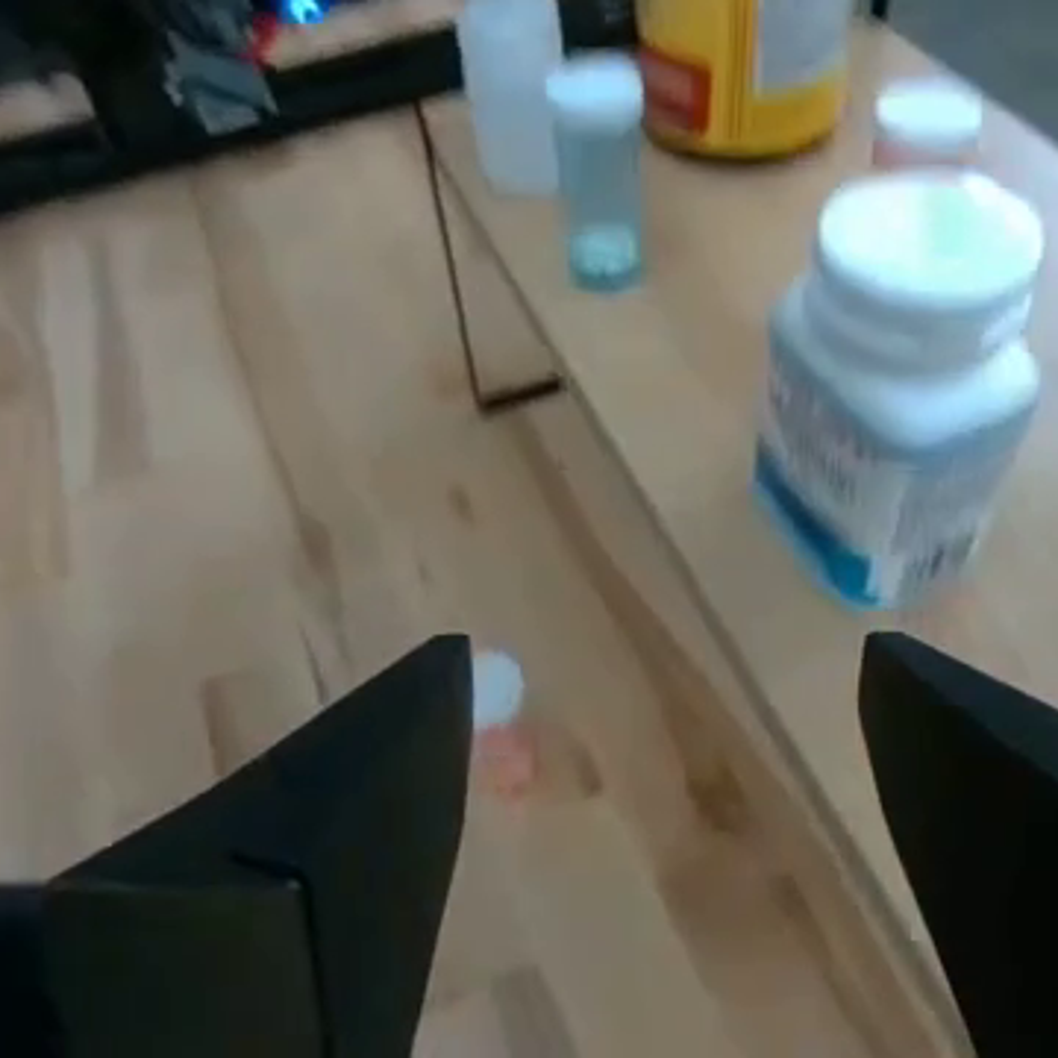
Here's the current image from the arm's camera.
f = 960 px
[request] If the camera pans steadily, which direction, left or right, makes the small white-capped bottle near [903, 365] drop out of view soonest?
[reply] Left
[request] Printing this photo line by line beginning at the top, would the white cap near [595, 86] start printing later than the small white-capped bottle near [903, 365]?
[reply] No
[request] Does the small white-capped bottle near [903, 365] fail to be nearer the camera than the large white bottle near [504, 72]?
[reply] No
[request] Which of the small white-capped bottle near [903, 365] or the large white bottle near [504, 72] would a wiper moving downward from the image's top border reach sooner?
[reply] The large white bottle
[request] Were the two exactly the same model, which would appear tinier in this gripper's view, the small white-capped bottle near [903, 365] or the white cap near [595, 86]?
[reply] The white cap
